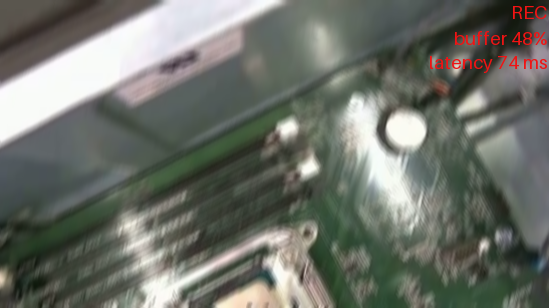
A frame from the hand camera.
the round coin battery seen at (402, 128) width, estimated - 1.0 inches
